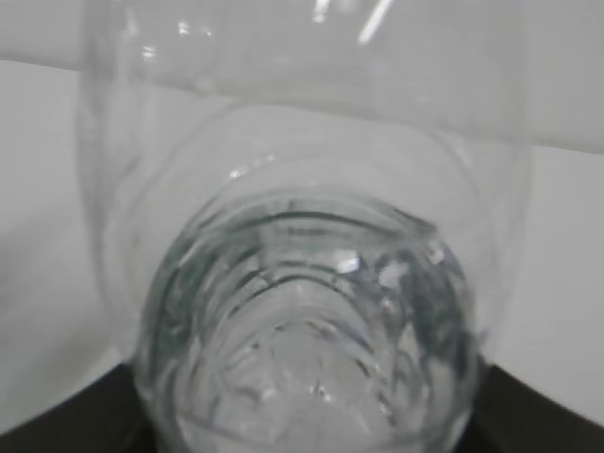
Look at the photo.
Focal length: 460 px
Compare the depth of the spot at (41, 23) and the spot at (553, 158). Which is farther?
Answer: the spot at (41, 23)
For my depth test, please say which of the spot at (549, 132) and the spot at (134, 395) is the farther object.
Answer: the spot at (549, 132)
Find out if the spot at (457, 430) is farther than 30 millimetres from the camera
Answer yes or no.
Answer: yes
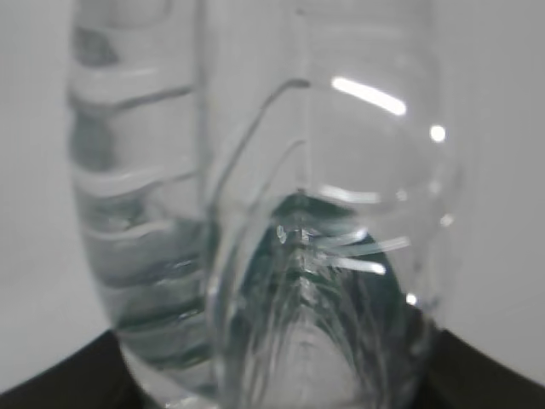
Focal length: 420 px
Compare the depth of the spot at (70, 368) and the spot at (14, 192). Which is farther?
Answer: the spot at (14, 192)
For my depth test, please say which of the spot at (517, 388) and the spot at (8, 247) is the farther object.
Answer: the spot at (8, 247)
Find out if the spot at (80, 362) is farther than 40 millimetres from the camera
Answer yes or no.
Answer: yes
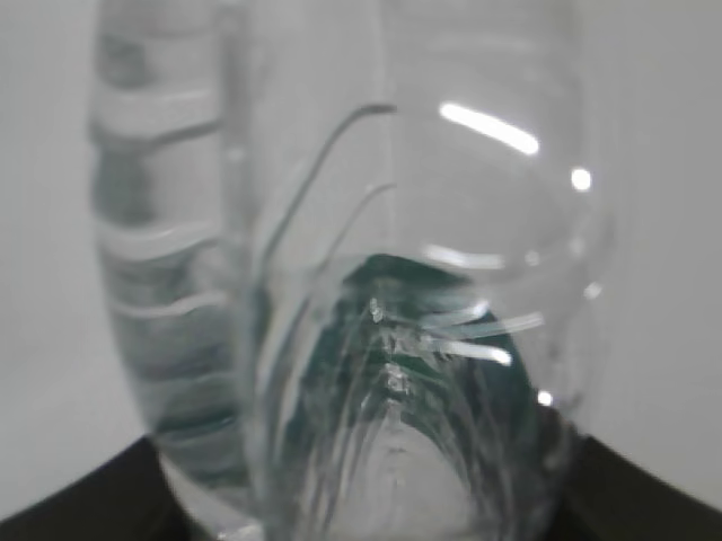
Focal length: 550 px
Compare the depth of the spot at (584, 504) and the spot at (14, 333). Which is farther?
Answer: the spot at (14, 333)
For my depth test, please say which of the spot at (68, 364) and the spot at (535, 497) is the farther object.
Answer: the spot at (68, 364)
Find out if the spot at (34, 267) is farther than 270 millimetres from the camera
Answer yes or no.
Answer: no
